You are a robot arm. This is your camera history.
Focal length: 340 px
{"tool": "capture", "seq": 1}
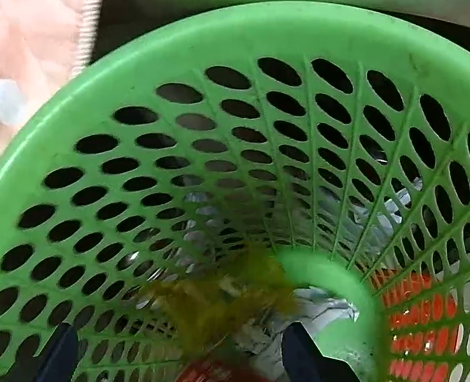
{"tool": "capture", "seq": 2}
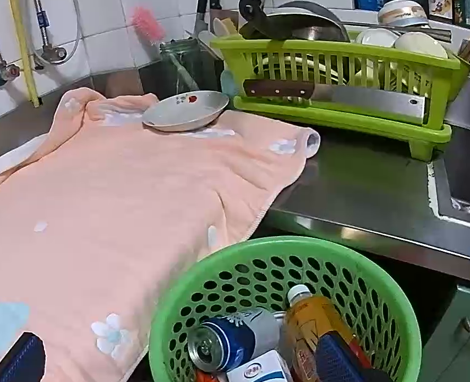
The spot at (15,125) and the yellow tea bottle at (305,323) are 27.2 in apart.
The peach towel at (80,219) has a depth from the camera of 16.6 in.
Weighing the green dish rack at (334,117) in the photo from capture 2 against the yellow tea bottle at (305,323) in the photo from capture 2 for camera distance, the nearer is the yellow tea bottle.
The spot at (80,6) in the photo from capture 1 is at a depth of 5.3 in.
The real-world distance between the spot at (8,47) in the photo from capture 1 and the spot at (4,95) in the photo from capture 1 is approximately 1.2 in.
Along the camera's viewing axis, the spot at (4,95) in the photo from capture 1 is 5.1 in out.
